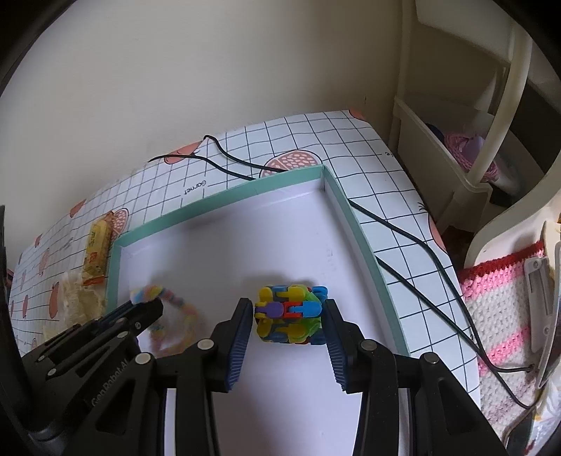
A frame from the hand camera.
Query: Does the multicoloured block toy near column 287, row 312 measure less than 3 inches from side to side?
Result: yes
